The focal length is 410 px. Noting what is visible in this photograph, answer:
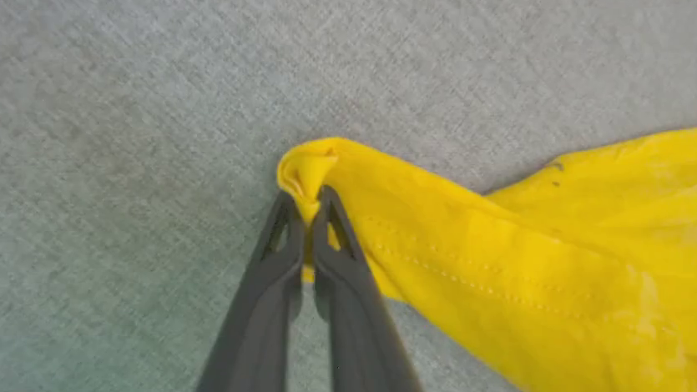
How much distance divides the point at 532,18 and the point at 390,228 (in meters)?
0.084

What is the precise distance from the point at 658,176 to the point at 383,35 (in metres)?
0.117

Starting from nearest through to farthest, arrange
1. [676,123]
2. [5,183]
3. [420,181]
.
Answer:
1. [5,183]
2. [420,181]
3. [676,123]

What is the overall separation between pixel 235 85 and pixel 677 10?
0.589 ft

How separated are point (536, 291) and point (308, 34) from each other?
10.0cm

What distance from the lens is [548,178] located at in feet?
0.446

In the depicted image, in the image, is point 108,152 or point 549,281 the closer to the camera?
point 108,152

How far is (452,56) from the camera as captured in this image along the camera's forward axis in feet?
0.405

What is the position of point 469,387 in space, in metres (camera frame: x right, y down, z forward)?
(0.036, 0.058, 0.132)

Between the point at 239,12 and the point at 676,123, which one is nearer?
the point at 239,12

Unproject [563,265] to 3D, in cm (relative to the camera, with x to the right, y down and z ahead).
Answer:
(6.5, 2.1, 13.3)

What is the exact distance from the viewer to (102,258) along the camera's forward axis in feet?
0.295

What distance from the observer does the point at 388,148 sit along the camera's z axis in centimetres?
11.6

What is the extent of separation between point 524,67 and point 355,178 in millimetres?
69

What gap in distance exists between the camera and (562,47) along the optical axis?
141 millimetres

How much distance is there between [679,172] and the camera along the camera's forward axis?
16.3 cm

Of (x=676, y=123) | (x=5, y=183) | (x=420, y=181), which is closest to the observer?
(x=5, y=183)

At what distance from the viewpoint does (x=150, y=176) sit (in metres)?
0.093

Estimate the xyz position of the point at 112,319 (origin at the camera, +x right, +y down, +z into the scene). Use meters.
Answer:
(-0.056, 0.030, 0.092)

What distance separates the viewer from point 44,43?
0.081 m

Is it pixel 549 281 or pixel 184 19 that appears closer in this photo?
pixel 184 19

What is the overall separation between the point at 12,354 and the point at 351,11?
0.120 m

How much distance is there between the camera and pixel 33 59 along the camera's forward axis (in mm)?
80
